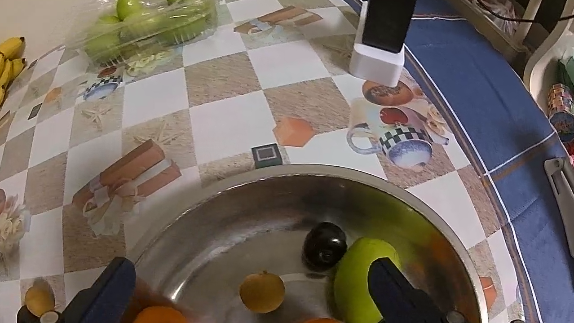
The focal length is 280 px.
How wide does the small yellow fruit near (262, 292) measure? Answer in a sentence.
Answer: Edge to edge, the small yellow fruit near (262, 292) spans 2.5 centimetres.
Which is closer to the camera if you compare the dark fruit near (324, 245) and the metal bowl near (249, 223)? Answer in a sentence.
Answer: When the dark fruit near (324, 245) and the metal bowl near (249, 223) are compared by distance to the camera, the closer is the dark fruit.
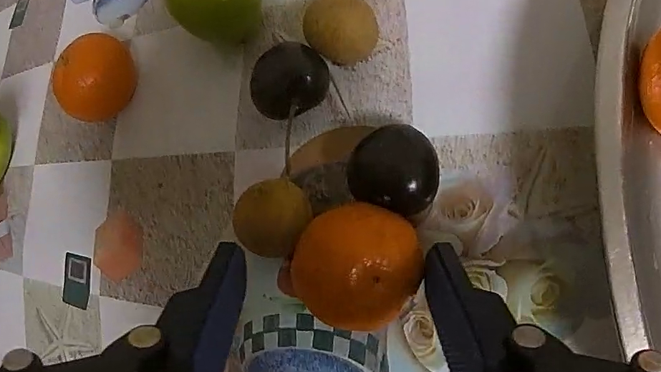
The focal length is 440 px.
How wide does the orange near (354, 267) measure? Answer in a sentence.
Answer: Edge to edge, the orange near (354, 267) spans 3.5 centimetres.
